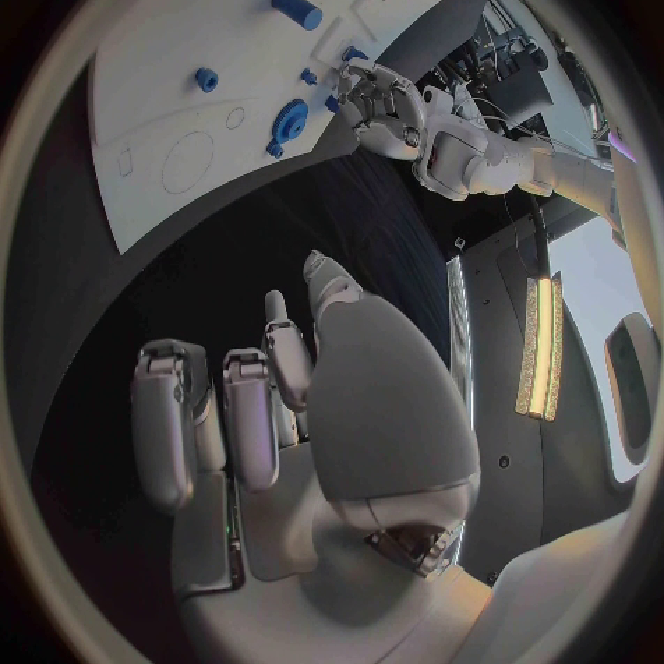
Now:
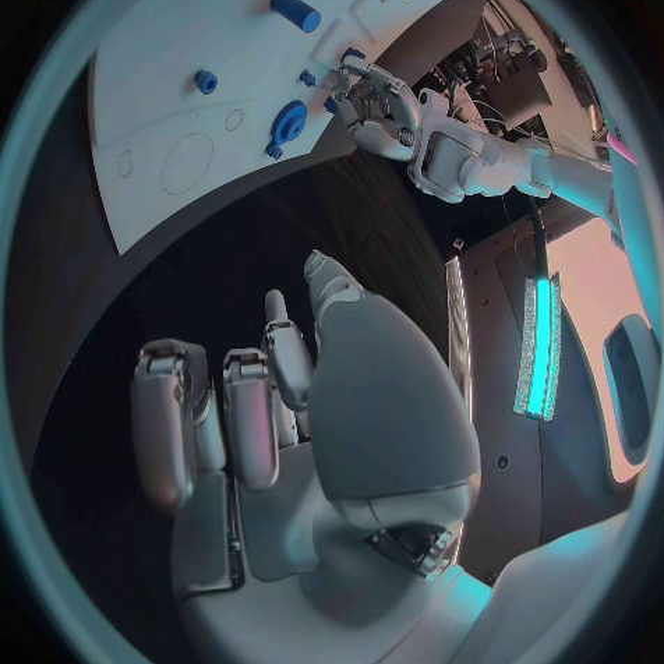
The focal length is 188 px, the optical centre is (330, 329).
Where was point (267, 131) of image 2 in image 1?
[268, 130]
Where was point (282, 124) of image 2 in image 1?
[283, 123]
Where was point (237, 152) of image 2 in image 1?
[238, 151]
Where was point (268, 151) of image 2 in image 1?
[269, 150]
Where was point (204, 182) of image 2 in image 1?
[204, 181]
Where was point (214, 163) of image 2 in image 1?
[214, 162]
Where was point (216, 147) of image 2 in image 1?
[217, 146]
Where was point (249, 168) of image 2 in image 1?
[249, 167]
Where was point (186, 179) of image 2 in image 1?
[186, 178]
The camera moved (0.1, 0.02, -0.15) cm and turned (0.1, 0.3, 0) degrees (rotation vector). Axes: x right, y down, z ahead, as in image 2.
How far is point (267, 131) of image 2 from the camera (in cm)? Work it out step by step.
Same point in image 1: (268, 130)
Lens distortion: too large to triangulate
Depth by eye ≈ 19.7 cm
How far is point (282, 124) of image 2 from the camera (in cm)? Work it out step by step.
Same point in image 1: (283, 123)
Lens distortion: too large to triangulate
Depth by eye ≈ 19.6 cm
